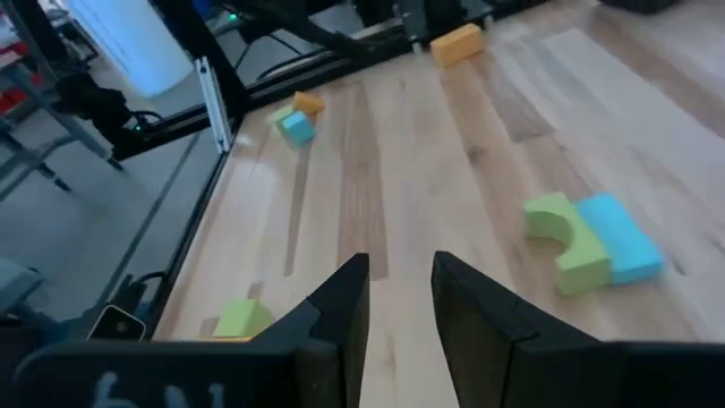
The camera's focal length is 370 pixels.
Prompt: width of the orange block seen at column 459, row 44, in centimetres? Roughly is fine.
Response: Maybe 4 centimetres.

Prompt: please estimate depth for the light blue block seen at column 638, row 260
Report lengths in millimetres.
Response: 217 millimetres, roughly.

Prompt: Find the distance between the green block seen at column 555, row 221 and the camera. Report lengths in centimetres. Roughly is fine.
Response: 25 centimetres from the camera.

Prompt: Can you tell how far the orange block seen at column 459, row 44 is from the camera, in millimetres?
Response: Approximately 489 millimetres.

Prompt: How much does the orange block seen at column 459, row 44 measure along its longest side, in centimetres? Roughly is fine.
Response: 7 centimetres, roughly.

